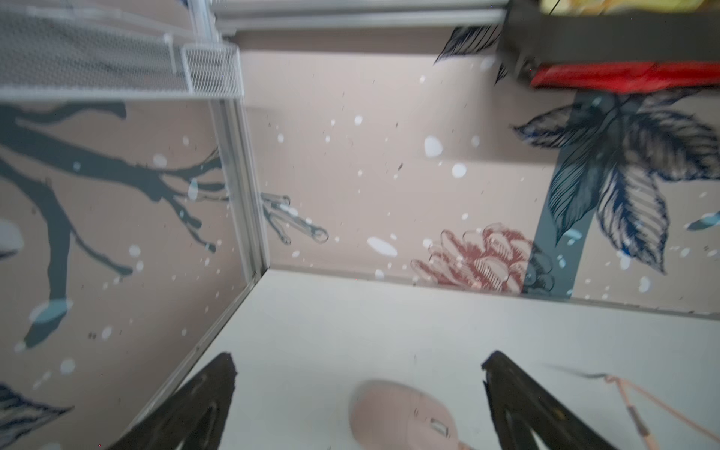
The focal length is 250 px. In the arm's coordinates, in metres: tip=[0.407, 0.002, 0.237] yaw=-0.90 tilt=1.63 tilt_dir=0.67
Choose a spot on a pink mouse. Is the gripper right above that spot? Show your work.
Pink mouse: at (405, 416)
Spot straight below the gripper: below the image
Gap right in the image ~ 0.051 m
Gap up in the image ~ 0.093 m
Image right, in the arm's axes = (cos(yaw), sin(yaw)) = (cos(-0.90), sin(-0.90)) = (0.622, -0.783)
Image up, in the arm's axes = (-sin(yaw), cos(yaw)) = (0.783, 0.622)
Move = gap right * image right + gap up * image up = 0.051 * (0.622, -0.783) + 0.093 * (0.783, 0.622) = (0.105, 0.018) m
Goal = tip + move = (0.407, 0.002) + (0.105, 0.018) = (0.512, 0.020) m
Distance to move = sqrt(0.105**2 + 0.018**2) = 0.107 m
Lined up (within 0.02 m)? 0.107 >= 0.02, so no
